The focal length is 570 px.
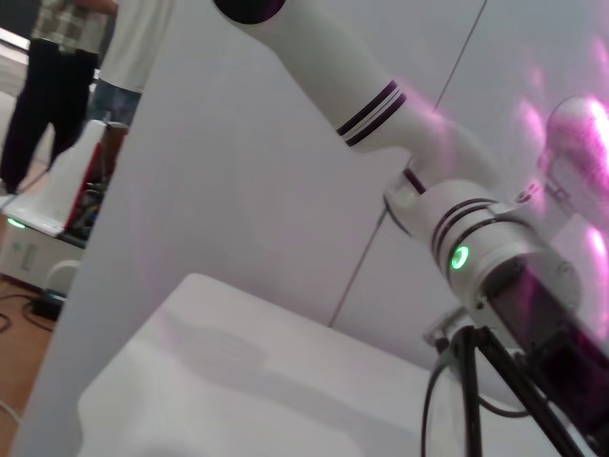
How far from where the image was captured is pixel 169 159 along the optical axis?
77.8 cm

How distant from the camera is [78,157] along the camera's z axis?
188.8cm

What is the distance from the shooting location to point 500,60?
0.73m

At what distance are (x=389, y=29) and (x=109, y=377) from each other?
0.52 meters

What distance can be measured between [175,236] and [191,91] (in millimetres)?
197

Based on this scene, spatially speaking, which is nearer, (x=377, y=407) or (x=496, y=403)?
(x=377, y=407)

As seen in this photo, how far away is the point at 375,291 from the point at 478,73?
12.43 inches

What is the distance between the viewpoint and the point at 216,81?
0.75 m

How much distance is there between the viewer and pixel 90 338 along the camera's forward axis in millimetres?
835

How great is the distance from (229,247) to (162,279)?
0.353ft

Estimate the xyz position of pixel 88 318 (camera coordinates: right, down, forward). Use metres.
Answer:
(-0.317, 0.126, 0.829)

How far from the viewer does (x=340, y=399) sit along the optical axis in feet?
2.00

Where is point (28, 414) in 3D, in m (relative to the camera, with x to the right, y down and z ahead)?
(-0.419, 0.273, 0.861)

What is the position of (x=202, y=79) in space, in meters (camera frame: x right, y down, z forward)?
(-0.142, -0.197, 0.755)

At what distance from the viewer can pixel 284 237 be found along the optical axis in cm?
79.0

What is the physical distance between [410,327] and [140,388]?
1.429ft

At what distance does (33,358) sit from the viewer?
1.62 metres

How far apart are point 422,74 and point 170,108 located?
33.0 cm

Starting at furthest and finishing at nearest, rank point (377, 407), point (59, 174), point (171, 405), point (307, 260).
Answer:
point (59, 174) > point (307, 260) > point (377, 407) > point (171, 405)

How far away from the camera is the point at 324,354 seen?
70.2cm

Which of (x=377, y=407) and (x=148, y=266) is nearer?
(x=377, y=407)

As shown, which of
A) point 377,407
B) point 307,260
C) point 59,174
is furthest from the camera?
point 59,174

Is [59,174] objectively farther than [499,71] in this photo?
Yes
